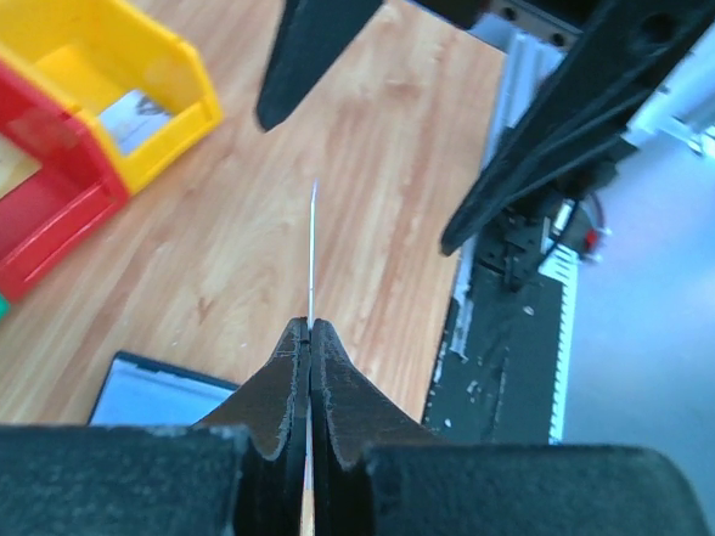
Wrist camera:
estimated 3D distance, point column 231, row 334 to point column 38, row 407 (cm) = 14.6
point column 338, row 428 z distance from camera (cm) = 7.7
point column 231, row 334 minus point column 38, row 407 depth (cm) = 7.4
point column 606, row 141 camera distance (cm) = 18.7
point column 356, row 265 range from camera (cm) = 49.0
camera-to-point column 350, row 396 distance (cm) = 9.2
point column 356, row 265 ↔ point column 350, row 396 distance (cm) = 39.9
